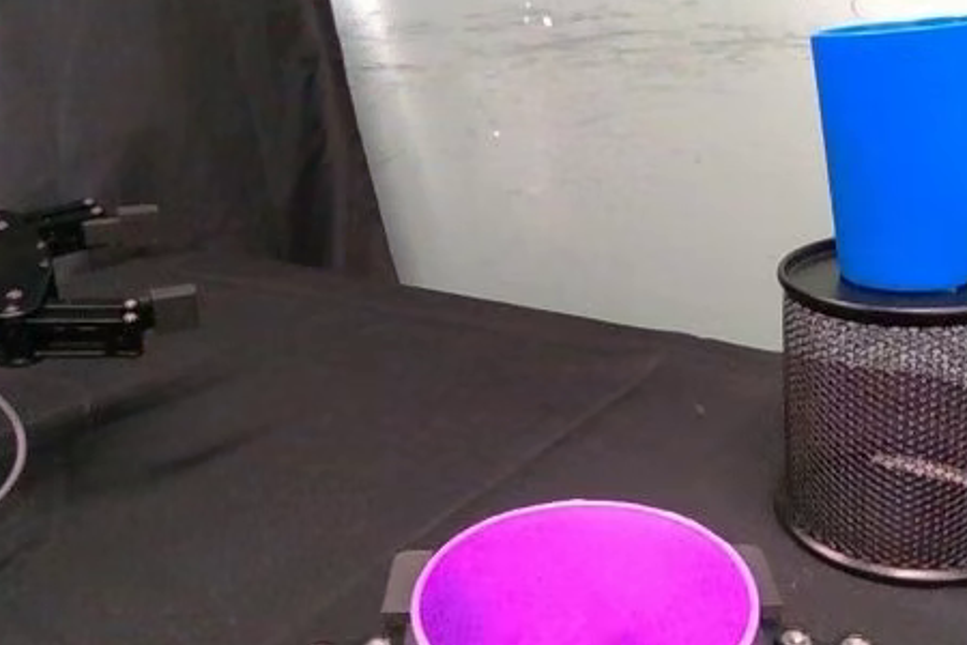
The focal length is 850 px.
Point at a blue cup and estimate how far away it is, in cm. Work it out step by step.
Pixel: (916, 95)
Edges: (919, 21), (941, 289)
Span in the image = √((941 - 919)² + (289 - 21)²) = 269 px
Actual span ≈ 8.4 cm
Distance from the camera = focal length × actual span / span in the image = 850 × 8.4 / 269 = 26.5 cm
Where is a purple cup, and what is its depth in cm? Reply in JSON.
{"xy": [583, 624], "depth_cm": 16.5}
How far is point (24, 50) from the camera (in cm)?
76.0
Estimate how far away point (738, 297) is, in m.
0.824
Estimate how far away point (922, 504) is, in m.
0.271
